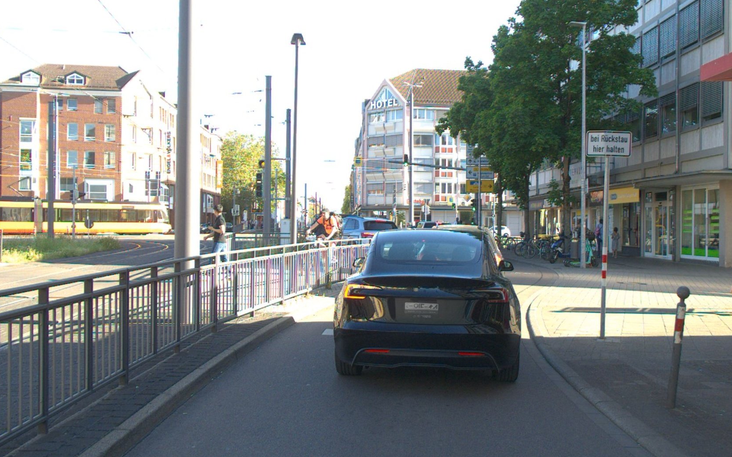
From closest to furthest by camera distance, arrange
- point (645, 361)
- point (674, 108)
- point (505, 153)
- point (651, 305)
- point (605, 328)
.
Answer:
point (645, 361), point (605, 328), point (651, 305), point (505, 153), point (674, 108)

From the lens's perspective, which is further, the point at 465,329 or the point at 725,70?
the point at 725,70

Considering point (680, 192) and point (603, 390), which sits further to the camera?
point (680, 192)

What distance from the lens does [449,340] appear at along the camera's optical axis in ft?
20.8

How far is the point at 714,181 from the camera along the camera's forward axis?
26.4m

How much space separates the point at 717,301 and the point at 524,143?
47.6 feet

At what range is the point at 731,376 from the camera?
698 centimetres

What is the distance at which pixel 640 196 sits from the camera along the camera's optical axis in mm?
32868

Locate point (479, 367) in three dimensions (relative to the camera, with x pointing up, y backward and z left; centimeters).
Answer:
(-117, -625, -100)

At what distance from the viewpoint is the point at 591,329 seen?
1028 centimetres

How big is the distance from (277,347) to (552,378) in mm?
3312

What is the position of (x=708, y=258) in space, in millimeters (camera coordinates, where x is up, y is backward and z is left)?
(-1107, -26696, -13024)

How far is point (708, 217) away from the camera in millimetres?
26710

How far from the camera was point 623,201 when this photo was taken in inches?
1221

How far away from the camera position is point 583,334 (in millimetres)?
9733

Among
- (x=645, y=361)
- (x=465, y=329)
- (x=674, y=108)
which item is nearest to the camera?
(x=465, y=329)

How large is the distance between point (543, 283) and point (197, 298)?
38.5 feet

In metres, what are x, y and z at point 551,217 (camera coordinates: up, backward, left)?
(0.68, -47.13, -12.38)

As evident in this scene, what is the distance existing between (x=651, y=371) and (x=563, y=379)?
97 centimetres

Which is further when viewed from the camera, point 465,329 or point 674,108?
point 674,108

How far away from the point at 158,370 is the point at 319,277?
7124 millimetres

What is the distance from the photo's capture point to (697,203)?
27885 millimetres

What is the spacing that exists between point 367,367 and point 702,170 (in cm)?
2049
